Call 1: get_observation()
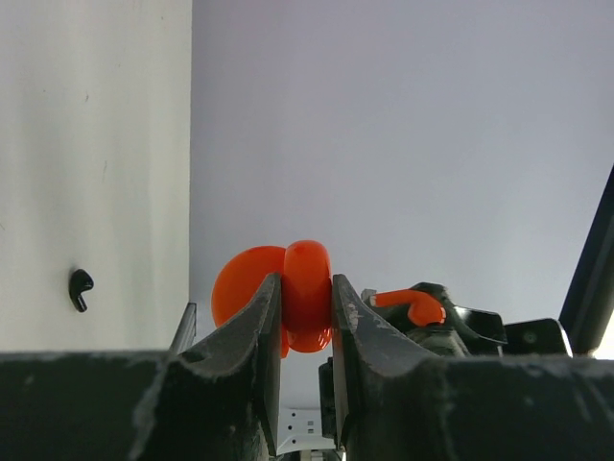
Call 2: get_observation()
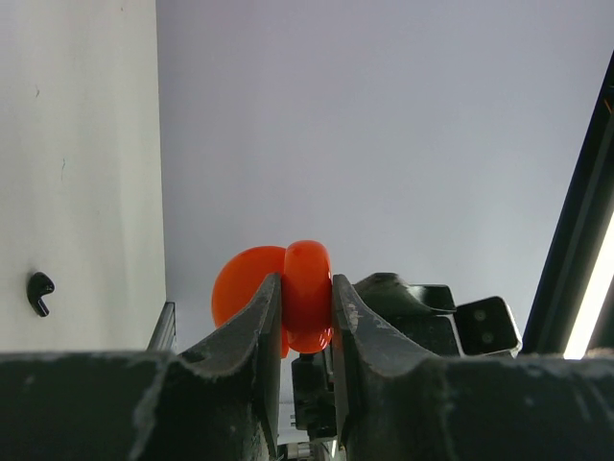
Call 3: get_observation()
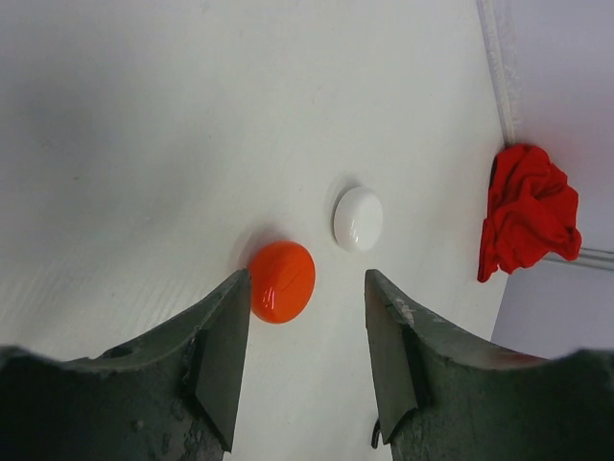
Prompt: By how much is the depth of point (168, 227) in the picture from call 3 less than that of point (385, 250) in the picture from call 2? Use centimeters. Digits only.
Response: 67.0

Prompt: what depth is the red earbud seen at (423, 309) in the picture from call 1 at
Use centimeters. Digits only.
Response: 16.9

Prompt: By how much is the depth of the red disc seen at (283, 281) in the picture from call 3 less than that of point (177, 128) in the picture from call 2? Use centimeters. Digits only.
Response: 47.7

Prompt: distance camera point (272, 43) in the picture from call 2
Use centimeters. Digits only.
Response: 66.5

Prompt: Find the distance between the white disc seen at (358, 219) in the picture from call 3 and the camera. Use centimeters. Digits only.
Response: 26.2

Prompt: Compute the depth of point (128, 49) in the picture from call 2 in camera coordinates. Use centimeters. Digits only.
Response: 43.9

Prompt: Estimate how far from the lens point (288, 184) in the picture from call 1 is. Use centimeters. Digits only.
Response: 75.1

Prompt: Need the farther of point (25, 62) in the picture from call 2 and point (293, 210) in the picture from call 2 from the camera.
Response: point (293, 210) in the picture from call 2

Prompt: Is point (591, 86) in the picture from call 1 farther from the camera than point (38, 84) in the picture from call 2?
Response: yes

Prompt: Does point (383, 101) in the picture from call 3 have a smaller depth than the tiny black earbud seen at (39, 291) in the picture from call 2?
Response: no

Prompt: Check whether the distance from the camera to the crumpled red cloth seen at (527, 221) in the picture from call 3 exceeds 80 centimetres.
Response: no

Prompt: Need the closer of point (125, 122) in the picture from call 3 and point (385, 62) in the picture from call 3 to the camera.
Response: point (125, 122) in the picture from call 3

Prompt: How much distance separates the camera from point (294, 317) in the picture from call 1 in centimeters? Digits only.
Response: 13.7

